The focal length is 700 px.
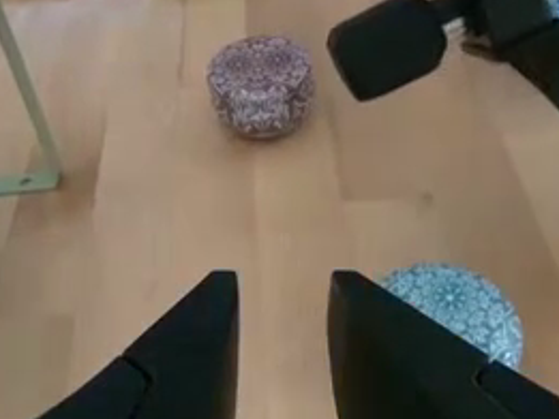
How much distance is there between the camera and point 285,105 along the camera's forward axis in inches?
15.98

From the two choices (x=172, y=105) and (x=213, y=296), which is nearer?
(x=213, y=296)

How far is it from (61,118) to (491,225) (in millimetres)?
282

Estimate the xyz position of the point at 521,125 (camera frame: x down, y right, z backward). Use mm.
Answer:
(-51, 143, -425)

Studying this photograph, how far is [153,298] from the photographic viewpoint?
13.99 inches

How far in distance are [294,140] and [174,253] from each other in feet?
0.357

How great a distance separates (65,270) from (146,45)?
21.2 centimetres

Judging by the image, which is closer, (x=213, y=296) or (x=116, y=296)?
(x=213, y=296)

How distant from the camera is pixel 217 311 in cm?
8.8

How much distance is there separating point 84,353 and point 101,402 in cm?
28.8

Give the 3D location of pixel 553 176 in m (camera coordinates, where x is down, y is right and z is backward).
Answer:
(-0.019, 0.149, -0.395)

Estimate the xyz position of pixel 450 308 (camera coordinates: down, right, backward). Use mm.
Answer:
(41, 69, -295)

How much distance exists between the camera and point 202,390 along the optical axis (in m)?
0.067

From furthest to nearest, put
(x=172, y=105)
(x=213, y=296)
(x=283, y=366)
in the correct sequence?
(x=172, y=105) > (x=283, y=366) > (x=213, y=296)

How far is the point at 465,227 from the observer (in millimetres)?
374

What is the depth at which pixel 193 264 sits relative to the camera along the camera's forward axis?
0.369 metres

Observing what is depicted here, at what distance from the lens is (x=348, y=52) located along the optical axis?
0.275 metres

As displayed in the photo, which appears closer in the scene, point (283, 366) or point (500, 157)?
point (283, 366)

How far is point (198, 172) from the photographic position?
1.365 ft

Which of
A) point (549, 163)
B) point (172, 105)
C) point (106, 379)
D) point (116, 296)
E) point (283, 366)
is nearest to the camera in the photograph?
point (106, 379)

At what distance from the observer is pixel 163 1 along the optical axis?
1.821 ft

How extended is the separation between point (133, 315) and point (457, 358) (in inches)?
11.39

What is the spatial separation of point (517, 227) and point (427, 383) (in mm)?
319
